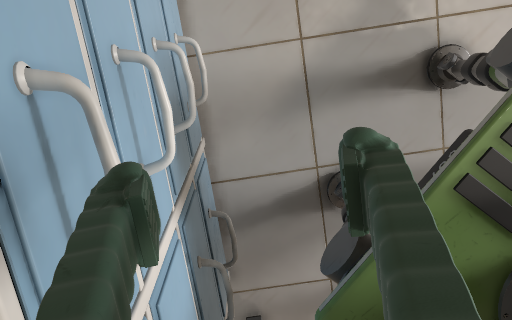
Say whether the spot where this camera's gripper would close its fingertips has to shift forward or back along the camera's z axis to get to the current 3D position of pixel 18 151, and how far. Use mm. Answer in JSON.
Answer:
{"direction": "forward", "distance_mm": 44}

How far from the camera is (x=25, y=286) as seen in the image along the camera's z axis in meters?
0.272

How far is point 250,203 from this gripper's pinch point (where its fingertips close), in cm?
94.2

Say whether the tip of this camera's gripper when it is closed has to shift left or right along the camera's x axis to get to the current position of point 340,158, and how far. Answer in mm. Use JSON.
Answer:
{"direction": "right", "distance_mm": 43}

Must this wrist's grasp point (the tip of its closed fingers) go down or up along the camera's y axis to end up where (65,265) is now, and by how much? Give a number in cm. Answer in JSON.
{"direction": "down", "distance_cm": 1.9}

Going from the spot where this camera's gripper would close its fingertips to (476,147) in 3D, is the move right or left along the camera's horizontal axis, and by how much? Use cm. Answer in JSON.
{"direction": "right", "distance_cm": 27.8}

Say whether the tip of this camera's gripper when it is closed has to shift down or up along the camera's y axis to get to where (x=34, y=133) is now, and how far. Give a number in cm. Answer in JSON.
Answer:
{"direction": "up", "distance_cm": 3.0}

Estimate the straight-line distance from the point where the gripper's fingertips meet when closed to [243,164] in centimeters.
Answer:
91.0

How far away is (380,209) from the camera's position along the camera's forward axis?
0.508 feet

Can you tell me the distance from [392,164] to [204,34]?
36.38 inches

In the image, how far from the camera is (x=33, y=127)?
11.78 inches

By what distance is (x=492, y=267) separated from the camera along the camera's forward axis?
2.127 feet

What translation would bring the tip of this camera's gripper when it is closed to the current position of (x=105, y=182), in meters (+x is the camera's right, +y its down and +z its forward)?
(-0.064, -0.003, -0.017)

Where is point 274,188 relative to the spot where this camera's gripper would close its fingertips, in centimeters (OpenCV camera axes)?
(4.8, 5.5, 92.7)

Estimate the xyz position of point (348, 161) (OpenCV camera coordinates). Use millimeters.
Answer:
(38, 1, 197)

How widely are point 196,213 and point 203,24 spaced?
0.443 m

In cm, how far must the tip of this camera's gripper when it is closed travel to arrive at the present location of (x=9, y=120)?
14.5

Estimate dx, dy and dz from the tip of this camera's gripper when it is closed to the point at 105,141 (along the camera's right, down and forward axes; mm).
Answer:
(-90, -25, 67)

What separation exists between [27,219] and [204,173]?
0.735 meters

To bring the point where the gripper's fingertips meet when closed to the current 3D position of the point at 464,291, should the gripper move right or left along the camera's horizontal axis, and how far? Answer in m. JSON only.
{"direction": "right", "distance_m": 0.049}
